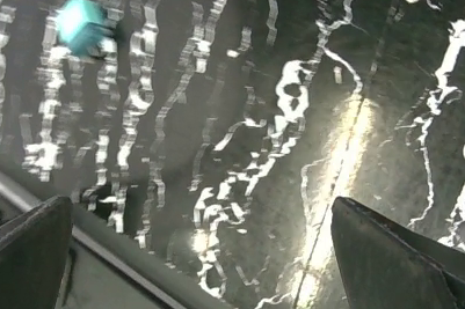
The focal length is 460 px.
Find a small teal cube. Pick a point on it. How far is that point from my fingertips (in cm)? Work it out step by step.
Where the fingertips would meet: pixel (199, 208), depth ≈ 14.9 cm
Small teal cube: pixel (80, 22), depth ≈ 44.2 cm
Ahead = object depth - fingertip depth = 44.2 - 14.9 = 29.3 cm
Right of the fingertips ≈ -12.0 cm
Down from the fingertips ≈ -14.4 cm
Total distance = √(ahead² + right² + down²) = √(29.3² + (-12.0)² + (-14.4)²) = 34.8 cm
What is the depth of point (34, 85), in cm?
54.3
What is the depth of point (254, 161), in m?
0.353
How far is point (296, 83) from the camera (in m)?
0.329
